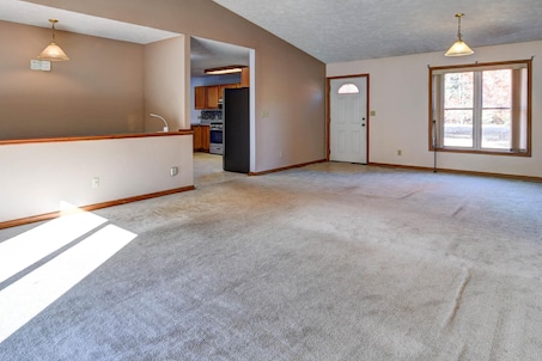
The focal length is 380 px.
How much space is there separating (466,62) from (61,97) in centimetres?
716

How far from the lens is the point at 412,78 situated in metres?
8.17

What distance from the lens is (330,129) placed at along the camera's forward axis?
943 cm

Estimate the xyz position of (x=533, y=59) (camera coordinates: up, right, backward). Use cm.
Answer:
(210, 445, -697)

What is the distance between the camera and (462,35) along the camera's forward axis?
6.82 meters

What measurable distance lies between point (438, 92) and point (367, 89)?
1.42m

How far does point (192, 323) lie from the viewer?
84.7 inches

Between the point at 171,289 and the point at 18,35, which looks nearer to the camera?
the point at 171,289

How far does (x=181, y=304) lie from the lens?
2.35 m

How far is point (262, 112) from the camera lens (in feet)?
23.8

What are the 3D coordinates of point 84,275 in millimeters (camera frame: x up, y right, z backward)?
(-684, -1347, -2677)

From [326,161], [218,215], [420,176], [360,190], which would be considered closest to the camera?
[218,215]

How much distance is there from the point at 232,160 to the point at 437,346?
236 inches

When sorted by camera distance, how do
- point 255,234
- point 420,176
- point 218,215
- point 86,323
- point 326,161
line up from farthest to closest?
point 326,161
point 420,176
point 218,215
point 255,234
point 86,323

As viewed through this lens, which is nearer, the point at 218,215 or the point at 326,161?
the point at 218,215

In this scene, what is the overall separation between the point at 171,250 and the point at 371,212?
253cm

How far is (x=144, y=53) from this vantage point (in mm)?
6092

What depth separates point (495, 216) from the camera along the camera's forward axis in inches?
183

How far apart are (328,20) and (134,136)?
12.7 ft

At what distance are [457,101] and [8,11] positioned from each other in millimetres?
7688

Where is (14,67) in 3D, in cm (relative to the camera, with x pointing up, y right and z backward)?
(146, -332, -458)

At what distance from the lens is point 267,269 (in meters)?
2.93
